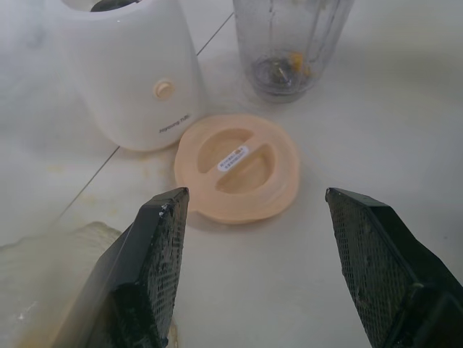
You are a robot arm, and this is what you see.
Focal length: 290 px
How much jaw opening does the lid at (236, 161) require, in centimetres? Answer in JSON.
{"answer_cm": 11.9}
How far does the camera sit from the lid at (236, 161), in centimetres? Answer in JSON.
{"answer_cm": 27.3}
